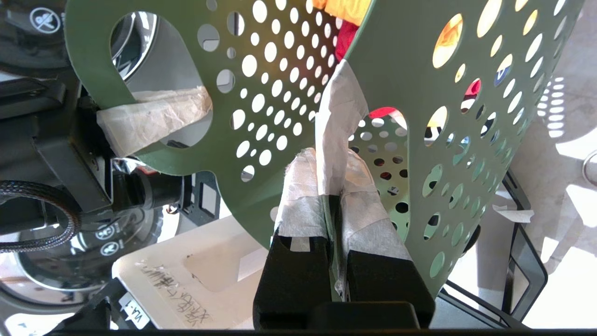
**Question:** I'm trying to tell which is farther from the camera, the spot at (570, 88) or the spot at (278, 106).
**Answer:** The spot at (570, 88).

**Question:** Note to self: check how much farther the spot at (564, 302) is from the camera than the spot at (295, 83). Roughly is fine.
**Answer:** 15 inches.

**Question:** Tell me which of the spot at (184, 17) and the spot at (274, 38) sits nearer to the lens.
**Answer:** The spot at (184, 17).

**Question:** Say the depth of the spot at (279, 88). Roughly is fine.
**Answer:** 10 inches.

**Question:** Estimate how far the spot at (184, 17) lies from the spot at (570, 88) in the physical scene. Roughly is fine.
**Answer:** 27 inches.

